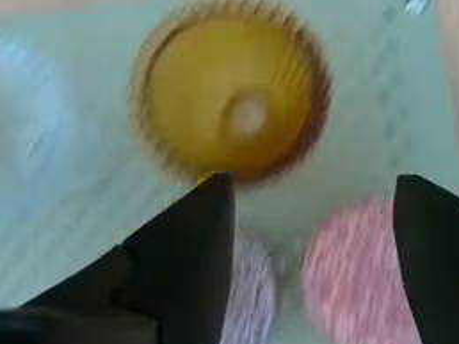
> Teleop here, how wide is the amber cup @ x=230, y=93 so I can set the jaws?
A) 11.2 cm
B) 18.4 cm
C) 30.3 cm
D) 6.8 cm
D
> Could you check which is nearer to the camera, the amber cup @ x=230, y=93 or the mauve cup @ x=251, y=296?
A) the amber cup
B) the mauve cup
A
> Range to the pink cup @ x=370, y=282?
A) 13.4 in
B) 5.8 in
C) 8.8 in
C
